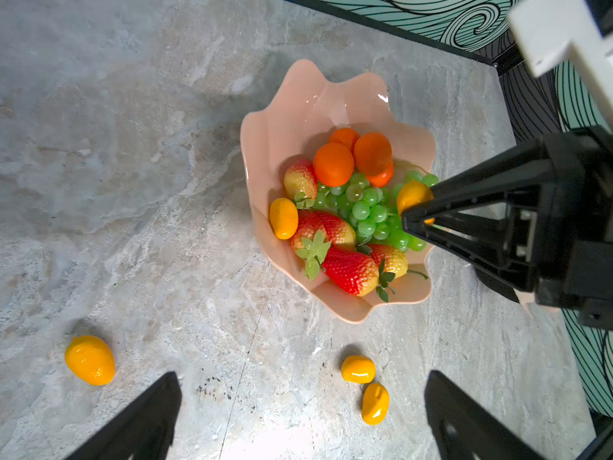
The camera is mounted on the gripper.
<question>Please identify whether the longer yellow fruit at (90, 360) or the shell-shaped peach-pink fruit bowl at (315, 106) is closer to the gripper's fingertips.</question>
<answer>The longer yellow fruit</answer>
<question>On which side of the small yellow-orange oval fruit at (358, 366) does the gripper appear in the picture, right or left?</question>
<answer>Left</answer>
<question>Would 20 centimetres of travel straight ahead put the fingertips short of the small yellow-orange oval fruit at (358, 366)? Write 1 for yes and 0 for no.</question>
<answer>0</answer>
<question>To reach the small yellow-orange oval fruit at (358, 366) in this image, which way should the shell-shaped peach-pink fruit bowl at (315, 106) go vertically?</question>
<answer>Down</answer>
